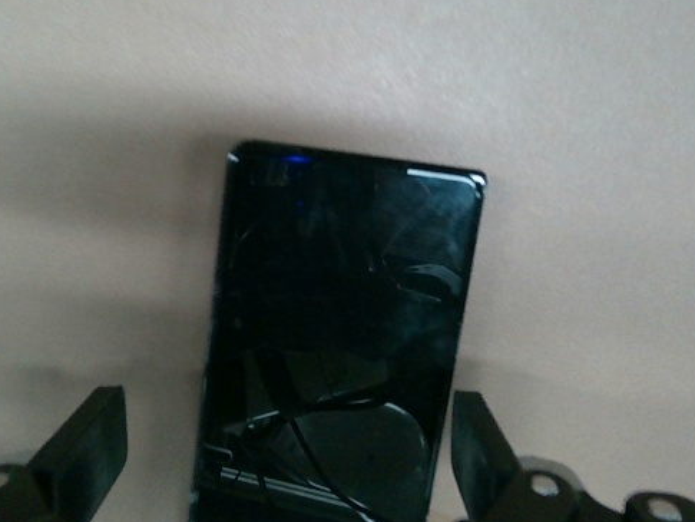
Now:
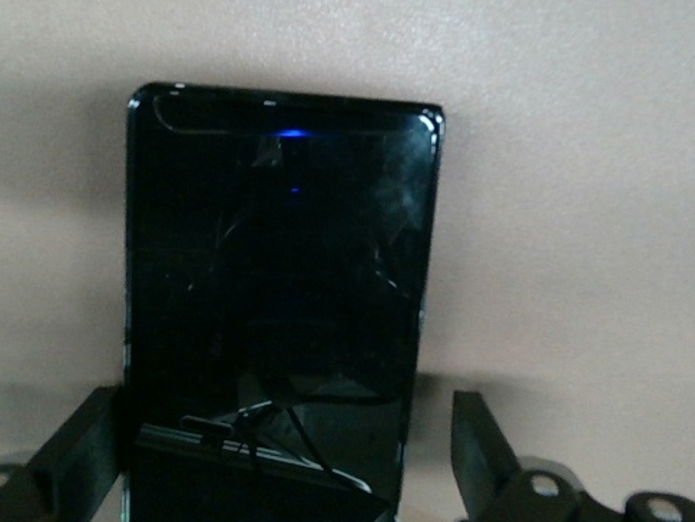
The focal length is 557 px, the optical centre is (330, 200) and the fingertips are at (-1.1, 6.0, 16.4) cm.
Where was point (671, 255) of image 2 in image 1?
[671, 299]
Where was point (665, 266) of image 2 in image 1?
[666, 307]
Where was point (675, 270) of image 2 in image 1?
[675, 311]
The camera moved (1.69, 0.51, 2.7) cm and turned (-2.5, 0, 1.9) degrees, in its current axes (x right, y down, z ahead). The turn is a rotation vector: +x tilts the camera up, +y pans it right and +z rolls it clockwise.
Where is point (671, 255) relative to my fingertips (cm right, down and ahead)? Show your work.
In image 1: (671, 299)
Lens distortion: small
Corrected for the turn = (671, 299) rotated by (2.5, 0, -1.9) degrees = (672, 263)
Disparity in y = 263 - 255 = 8 px, too small to triangulate
Depth ≈ 14.7 cm
Right of the camera = (x - centre x) · depth / focal length = (671 - 330) · 14.7 / 557 = 9.0 cm
Down from the camera = (y - centre y) · depth / focal length = (255 - 200) · 14.7 / 557 = 1.5 cm
Offset = (right, down, depth) - fingertips = (9.0, 1.5, 14.7) - (-1.1, 6.0, 16.4) = (10.1, -4.5, -1.7) cm
Between the fingers? no
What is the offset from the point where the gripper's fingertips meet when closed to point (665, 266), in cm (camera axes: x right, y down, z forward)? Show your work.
In image 1: (666, 307)
Lens distortion: small
Corrected for the turn = (666, 307) rotated by (2.5, 0, -1.9) degrees = (667, 271)
Disparity in y = 271 - 266 = 5 px, too small to triangulate
Depth ≈ 14.7 cm
Right of the camera ≈ 9.0 cm
Down from the camera ≈ 1.8 cm
Offset = (right, down, depth) - fingertips = (9.0, 1.8, 14.7) - (-1.1, 6.0, 16.4) = (10.1, -4.2, -1.7) cm
Between the fingers? no
